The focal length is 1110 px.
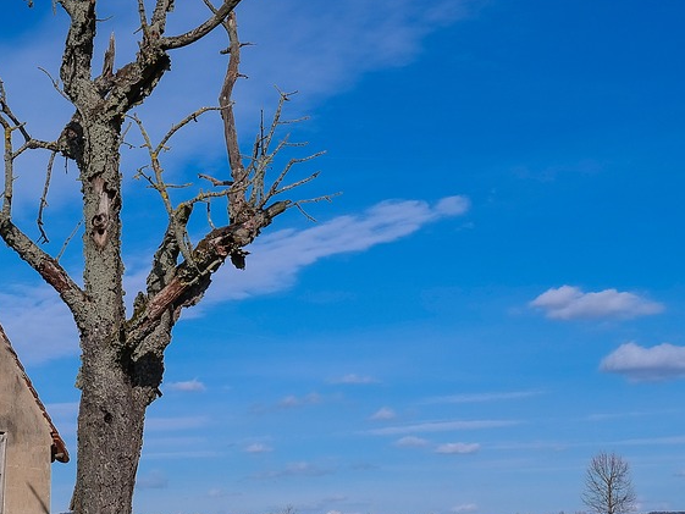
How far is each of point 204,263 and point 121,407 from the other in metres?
1.78

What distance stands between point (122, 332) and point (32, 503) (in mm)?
4605

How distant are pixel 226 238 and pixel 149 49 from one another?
7.51ft

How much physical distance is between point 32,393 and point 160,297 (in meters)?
4.50

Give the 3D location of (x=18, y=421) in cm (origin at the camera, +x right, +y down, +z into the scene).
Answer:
(-444, 228, 1484)

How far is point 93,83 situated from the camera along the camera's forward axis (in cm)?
1241

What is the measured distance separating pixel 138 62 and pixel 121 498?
478 centimetres

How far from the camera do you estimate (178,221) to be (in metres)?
11.8

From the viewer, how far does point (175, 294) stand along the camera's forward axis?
38.7 feet

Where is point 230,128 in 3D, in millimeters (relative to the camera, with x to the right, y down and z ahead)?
(-1315, -1492, 12816)

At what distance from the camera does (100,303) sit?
467 inches

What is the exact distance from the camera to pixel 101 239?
1206 cm

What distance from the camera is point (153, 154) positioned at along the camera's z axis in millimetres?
12083

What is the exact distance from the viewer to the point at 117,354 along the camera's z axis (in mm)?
11667

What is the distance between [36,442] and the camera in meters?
15.1

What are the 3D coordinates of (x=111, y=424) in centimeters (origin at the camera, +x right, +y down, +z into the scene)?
(-246, 178, 1161)

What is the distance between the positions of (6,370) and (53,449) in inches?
59.4

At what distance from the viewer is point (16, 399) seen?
14891mm
